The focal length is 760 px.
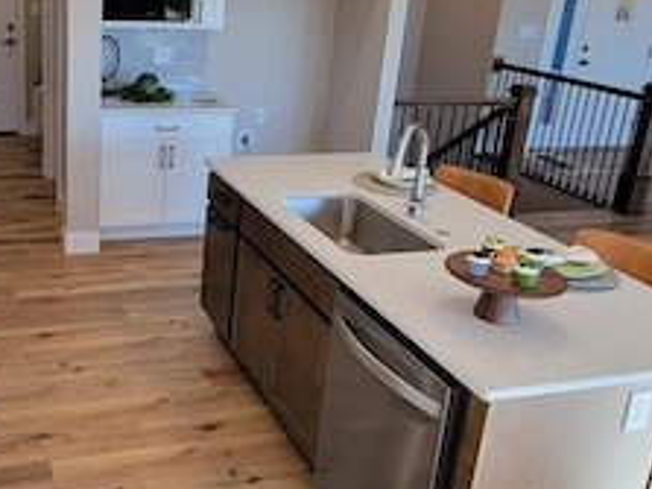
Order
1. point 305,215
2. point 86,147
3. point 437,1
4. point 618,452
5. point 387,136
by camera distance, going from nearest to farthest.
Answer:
point 618,452 → point 305,215 → point 86,147 → point 387,136 → point 437,1

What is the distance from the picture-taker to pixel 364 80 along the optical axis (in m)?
5.38

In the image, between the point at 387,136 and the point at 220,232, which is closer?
the point at 220,232

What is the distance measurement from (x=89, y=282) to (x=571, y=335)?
282 cm

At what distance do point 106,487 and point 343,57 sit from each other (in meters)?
3.79

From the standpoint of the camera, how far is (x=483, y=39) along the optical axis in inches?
289

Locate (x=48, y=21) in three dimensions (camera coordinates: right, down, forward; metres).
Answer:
(-1.93, -1.55, 4.98)

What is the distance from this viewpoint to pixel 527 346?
2090mm

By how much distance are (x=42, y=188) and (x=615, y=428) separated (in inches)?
181

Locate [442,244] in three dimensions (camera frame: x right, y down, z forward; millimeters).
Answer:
(362, -6, 2752)

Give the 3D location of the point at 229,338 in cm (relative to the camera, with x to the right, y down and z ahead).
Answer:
(-46, 42, 351)

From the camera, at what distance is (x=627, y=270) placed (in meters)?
2.93

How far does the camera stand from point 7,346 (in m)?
3.42

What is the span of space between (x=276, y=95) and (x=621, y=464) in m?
4.04

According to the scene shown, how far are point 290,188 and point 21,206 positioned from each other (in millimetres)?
2905

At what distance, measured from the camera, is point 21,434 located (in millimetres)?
2847

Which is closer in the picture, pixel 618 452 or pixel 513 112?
pixel 618 452

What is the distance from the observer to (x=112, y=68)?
16.3 ft

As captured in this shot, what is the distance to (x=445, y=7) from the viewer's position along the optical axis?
25.0ft

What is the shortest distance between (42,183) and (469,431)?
15.2 ft

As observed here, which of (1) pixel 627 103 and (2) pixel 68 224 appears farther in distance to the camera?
(1) pixel 627 103

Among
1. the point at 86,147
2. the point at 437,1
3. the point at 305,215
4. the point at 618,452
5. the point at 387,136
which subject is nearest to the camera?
the point at 618,452

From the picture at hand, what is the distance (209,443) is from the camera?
302cm
